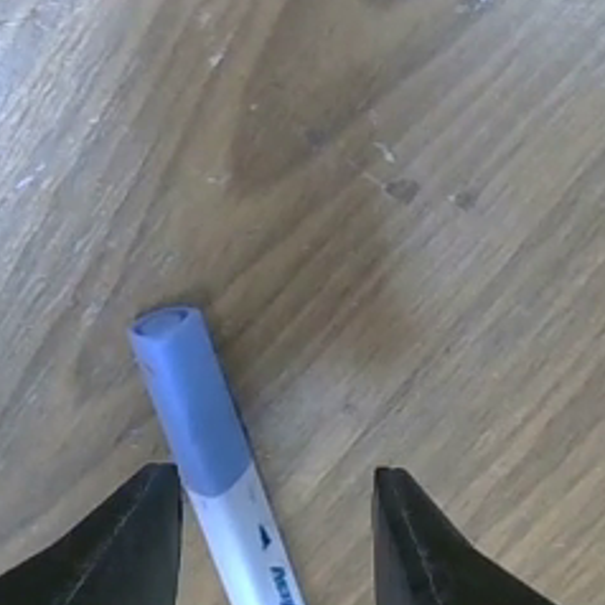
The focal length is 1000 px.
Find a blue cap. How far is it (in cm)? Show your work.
Position in the image: (171, 341)
Opposite edges: (159, 311), (226, 490)
Apparent size = √((226 − 159)² + (490 − 311)²) = 191 px
Real size ≈ 3.2 cm
Distance from the camera = focal length × real size / apparent size = 1000 × 3.2 / 191 = 16.8 cm
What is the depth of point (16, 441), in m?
0.173
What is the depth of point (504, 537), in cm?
19.0
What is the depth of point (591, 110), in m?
0.156
